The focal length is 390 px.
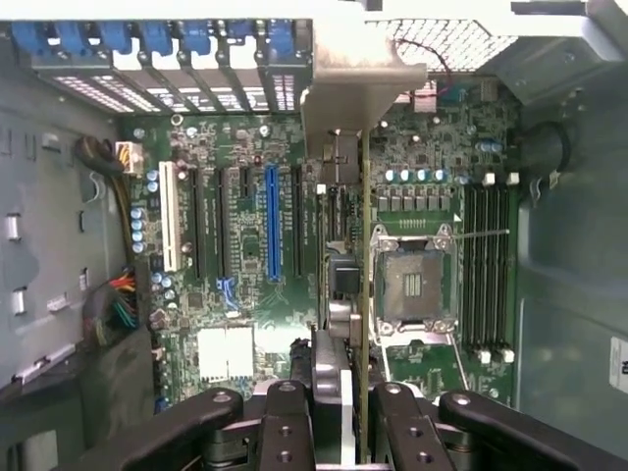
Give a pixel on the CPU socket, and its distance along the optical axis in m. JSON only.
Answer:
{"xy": [412, 285], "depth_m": 0.325}

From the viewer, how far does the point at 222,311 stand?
1.054 feet

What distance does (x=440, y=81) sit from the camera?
291mm

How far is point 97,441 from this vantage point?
22.2cm

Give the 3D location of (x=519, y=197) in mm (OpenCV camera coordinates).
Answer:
(173, -35, 322)

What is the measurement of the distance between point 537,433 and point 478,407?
1.4 centimetres

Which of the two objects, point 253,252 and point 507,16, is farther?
point 253,252

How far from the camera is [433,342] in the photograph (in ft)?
1.046

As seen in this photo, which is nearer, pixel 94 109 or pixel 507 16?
pixel 507 16

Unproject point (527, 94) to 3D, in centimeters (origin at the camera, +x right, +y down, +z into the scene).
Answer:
(14.5, -9.8, 25.8)

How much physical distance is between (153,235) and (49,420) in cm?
15.3

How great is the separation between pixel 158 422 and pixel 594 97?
0.281m

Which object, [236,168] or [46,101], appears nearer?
[46,101]

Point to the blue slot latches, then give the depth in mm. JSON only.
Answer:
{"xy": [197, 40], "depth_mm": 191}

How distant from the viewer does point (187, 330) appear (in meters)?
0.322

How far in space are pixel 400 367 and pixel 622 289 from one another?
172 mm

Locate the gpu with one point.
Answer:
[365,246]

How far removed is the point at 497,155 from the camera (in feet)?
1.051

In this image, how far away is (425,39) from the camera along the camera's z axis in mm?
208

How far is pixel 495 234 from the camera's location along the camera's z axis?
324 mm
